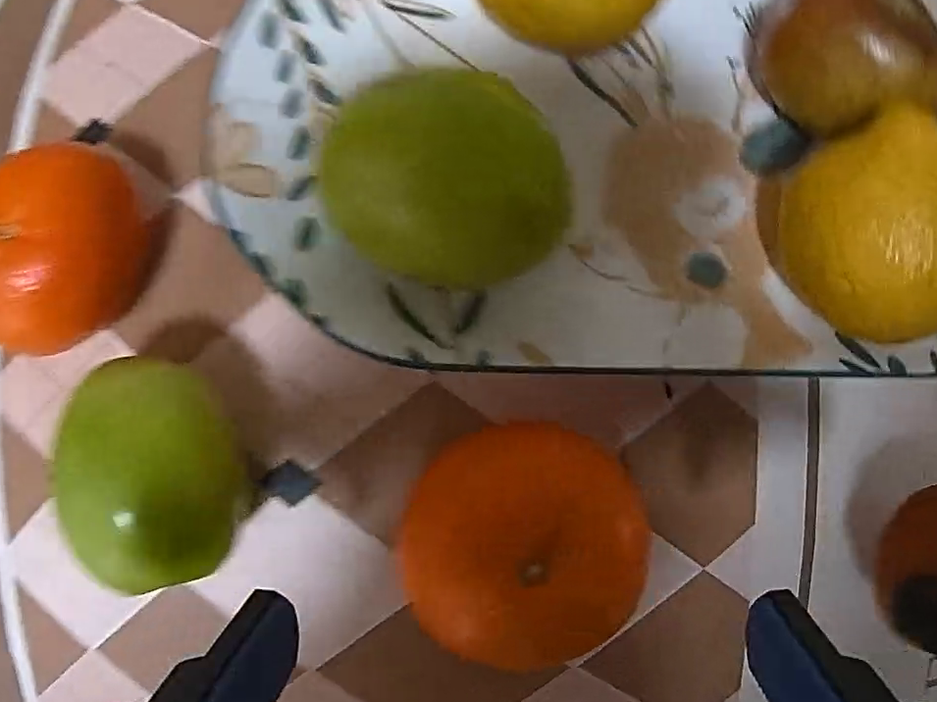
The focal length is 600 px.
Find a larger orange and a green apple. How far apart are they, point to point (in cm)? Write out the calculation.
Larger orange: pixel (526, 542), depth ~ 12.9 cm
Green apple: pixel (443, 175), depth ~ 11.5 cm
Gap across the image ~ 7.8 cm
Depth gap = 12.9 - 11.5 = 1.4 cm
Total distance = sqrt(gap across the image**2 + depth gap**2) = sqrt(7.8**2 + 1.4**2) = 7.9 cm
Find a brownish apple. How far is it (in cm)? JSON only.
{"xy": [853, 43], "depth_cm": 12.1}
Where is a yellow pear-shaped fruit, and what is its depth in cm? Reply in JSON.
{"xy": [882, 224], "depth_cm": 11.9}
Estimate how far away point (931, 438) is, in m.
0.189
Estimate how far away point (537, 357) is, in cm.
14.7
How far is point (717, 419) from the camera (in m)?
0.180
